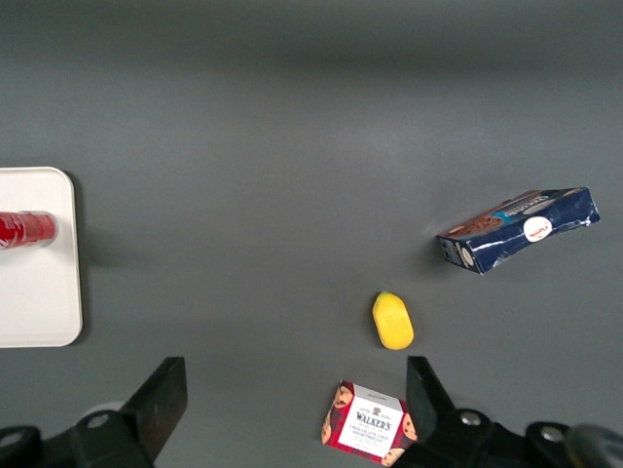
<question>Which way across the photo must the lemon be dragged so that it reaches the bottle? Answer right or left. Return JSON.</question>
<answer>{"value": "left"}</answer>
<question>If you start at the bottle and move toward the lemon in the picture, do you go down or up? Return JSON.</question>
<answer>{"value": "down"}</answer>
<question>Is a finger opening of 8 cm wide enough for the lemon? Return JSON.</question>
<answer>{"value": true}</answer>
